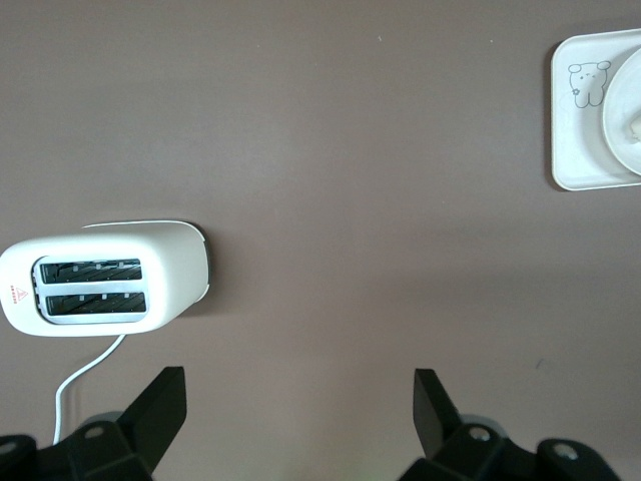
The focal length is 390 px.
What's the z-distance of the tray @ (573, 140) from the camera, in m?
roughly 0.580 meters

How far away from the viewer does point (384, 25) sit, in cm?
roughly 56.9 centimeters

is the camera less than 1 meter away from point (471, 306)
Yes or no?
yes

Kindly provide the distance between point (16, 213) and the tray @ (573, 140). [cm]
roughly 88.7 centimeters

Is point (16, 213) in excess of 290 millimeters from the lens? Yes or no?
yes

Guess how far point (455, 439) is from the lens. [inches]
roughly 4.1 inches

